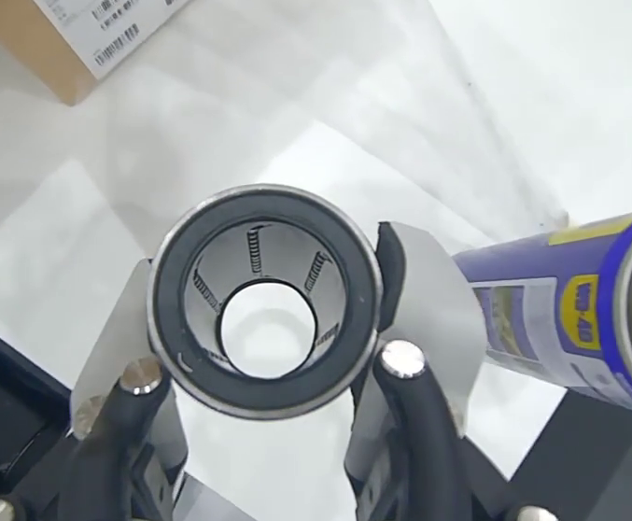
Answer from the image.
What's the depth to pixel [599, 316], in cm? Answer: 13.0 cm
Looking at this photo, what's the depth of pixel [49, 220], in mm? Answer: 268 mm
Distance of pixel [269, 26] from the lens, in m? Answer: 0.289 m
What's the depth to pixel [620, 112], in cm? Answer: 29.5 cm
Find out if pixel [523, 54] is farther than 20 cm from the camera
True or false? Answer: true
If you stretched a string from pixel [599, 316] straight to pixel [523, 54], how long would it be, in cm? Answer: 22.9 cm
